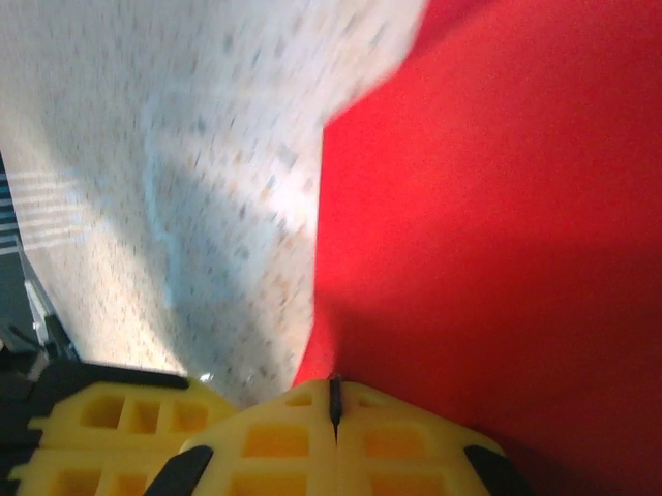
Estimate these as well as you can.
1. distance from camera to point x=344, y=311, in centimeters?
8.8 cm
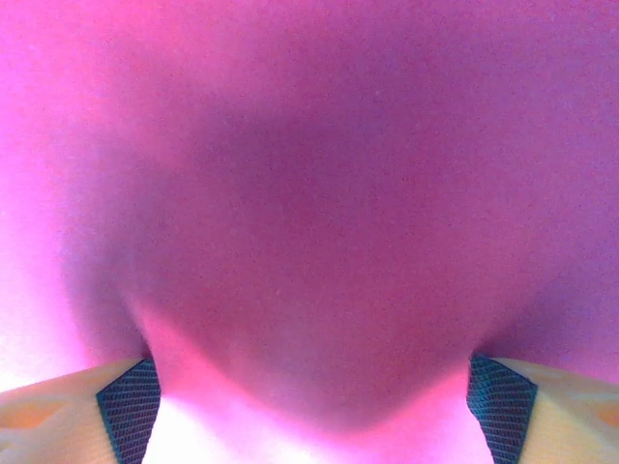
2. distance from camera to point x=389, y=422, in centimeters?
10.0 cm
